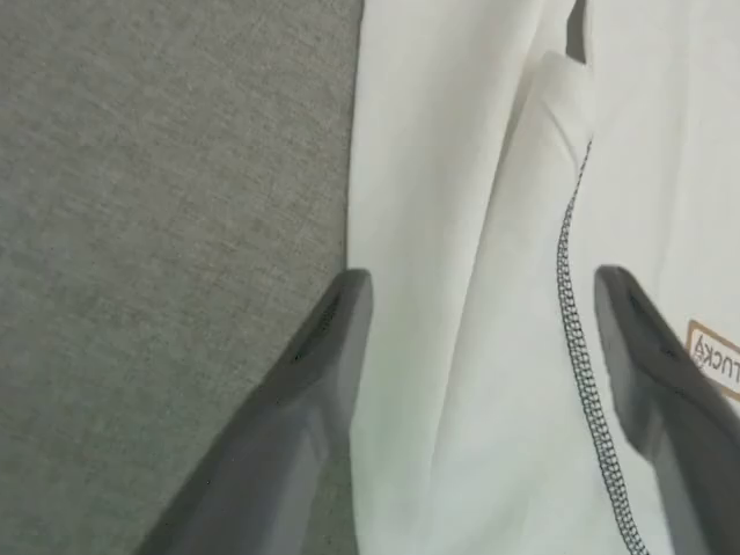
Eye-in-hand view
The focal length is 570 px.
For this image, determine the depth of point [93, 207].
0.136 m.
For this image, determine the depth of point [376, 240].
0.161 m.
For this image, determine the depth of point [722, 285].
0.226 m.
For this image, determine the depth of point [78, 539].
0.128 m.
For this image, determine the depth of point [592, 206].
0.199 m.
